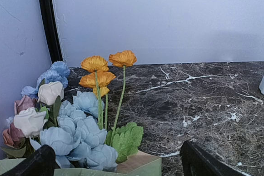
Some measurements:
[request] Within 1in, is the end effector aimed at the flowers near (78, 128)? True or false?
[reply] False.
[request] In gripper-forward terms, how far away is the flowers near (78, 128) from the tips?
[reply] 8.0cm.
